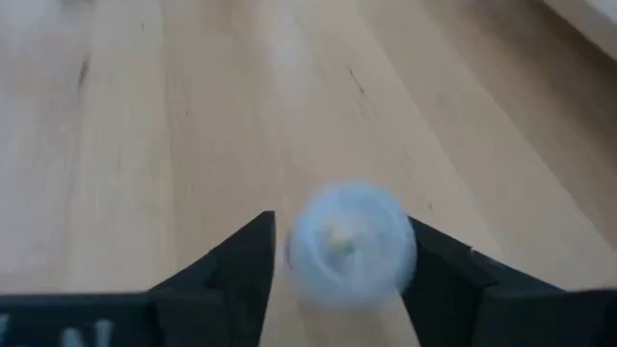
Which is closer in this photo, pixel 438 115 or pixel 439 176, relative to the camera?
pixel 439 176

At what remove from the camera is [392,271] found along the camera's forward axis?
0.279 feet

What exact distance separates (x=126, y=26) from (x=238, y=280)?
0.802 ft

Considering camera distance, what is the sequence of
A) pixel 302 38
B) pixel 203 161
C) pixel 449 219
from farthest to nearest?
pixel 302 38, pixel 203 161, pixel 449 219

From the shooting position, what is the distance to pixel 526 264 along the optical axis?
0.134 m

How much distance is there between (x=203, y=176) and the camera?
0.529 feet

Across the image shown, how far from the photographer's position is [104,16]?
0.238 metres

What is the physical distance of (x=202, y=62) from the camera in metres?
0.208

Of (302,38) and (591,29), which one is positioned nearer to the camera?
(591,29)

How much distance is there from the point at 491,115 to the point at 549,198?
55mm

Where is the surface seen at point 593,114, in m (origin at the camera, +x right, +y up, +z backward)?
(0.164, 0.032, -0.175)

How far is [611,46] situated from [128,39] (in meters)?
0.289

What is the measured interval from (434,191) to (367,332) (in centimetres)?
7.3

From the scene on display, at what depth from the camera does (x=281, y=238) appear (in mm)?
142

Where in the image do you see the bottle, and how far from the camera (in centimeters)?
(352, 240), 8.8 centimeters

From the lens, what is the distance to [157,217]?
0.150 metres

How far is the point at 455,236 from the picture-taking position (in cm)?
14.1

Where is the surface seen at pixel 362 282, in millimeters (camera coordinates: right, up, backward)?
(16, -31, -84)
